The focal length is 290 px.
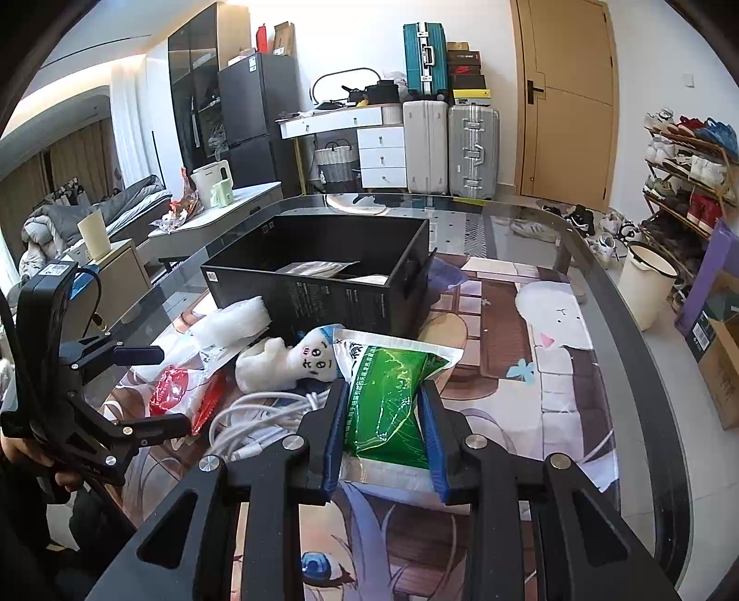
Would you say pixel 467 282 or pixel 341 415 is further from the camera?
pixel 467 282

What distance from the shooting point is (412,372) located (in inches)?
4.64

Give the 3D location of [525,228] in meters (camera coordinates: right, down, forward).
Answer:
(0.255, -0.166, 0.447)

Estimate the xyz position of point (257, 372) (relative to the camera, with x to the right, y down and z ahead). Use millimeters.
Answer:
(-88, 36, 181)

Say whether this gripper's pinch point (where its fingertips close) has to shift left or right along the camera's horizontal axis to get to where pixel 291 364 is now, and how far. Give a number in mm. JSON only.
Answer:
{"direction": "left", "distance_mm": 64}

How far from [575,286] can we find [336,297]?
281 mm

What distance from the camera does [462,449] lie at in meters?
0.077

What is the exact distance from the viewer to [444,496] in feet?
0.221

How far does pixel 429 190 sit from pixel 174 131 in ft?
9.046

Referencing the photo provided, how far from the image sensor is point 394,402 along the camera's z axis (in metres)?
0.107

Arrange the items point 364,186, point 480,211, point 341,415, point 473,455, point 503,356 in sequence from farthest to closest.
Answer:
1. point 364,186
2. point 480,211
3. point 503,356
4. point 341,415
5. point 473,455

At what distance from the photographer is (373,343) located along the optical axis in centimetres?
14.2

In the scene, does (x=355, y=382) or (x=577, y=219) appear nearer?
(x=355, y=382)

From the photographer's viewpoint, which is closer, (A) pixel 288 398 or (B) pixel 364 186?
(A) pixel 288 398

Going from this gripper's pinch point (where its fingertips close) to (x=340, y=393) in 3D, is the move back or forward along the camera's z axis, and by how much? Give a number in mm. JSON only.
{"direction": "back", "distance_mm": 20}

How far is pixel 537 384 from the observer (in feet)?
0.609

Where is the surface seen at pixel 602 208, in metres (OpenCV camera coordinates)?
(1.982, -1.008, 1.841)

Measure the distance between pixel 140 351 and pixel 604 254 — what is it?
5.383 feet

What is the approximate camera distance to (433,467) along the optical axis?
82mm

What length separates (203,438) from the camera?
0.532 feet

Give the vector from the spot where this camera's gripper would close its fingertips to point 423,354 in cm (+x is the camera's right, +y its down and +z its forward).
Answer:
(1.7, -2.1, 0.0)

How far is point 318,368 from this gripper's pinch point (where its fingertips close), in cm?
7.0

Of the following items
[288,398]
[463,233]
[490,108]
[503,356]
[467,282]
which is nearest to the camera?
[288,398]

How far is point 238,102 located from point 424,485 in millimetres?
2722

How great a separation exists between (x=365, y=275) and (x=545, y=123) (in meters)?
2.405

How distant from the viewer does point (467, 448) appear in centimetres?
7.6

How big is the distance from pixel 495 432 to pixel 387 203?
512mm
